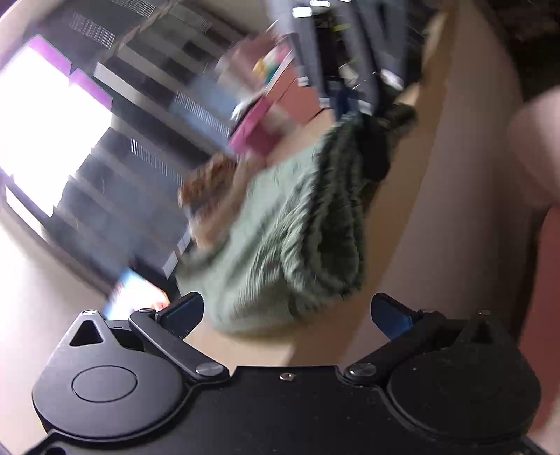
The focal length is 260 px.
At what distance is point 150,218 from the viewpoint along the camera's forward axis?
860 millimetres

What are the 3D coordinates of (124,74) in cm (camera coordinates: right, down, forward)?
(-69.6, -66.6, 81.1)

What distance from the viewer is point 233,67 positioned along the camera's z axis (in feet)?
2.50

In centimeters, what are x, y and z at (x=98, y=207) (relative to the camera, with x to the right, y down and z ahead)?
(-69.7, -8.6, 78.2)

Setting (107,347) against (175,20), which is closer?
(107,347)

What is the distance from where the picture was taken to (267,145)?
33.31 inches

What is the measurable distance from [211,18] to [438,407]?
1471 mm

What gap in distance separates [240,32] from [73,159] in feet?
3.13

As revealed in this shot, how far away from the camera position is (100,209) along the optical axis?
0.79 metres

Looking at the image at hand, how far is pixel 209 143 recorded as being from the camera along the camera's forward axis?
971 millimetres

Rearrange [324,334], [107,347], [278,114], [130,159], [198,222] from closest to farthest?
[107,347] → [324,334] → [198,222] → [278,114] → [130,159]

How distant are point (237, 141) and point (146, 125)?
0.39m

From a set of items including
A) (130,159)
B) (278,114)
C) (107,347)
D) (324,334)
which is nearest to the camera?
(107,347)

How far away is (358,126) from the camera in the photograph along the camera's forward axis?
13.8 cm

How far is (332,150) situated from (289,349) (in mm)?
122

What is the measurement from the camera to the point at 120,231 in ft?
2.69

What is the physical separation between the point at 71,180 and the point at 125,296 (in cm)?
49.7

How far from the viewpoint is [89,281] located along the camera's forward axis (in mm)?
773

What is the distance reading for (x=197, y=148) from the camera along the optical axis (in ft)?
3.06

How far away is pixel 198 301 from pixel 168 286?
0.67 meters

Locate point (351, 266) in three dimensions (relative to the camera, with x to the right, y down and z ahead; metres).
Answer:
(0.032, 0.018, 0.127)

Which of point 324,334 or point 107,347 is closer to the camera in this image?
point 107,347
